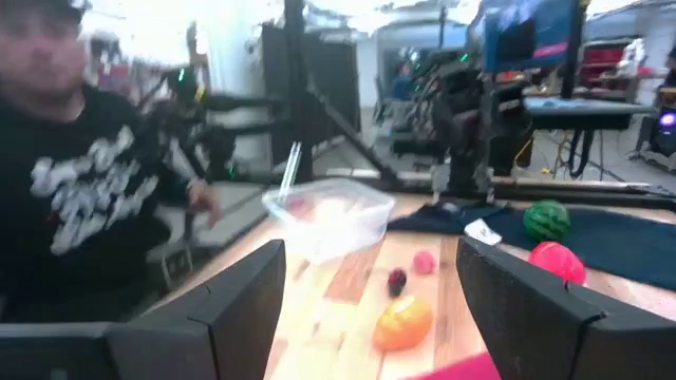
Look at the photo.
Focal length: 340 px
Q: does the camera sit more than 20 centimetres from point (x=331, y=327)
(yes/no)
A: yes
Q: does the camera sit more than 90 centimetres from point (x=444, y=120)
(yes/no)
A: no
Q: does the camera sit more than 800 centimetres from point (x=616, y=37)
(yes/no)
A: no
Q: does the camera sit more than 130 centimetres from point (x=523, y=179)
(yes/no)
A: no
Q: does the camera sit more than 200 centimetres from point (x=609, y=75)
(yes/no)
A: yes
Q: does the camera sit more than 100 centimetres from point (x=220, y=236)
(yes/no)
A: no
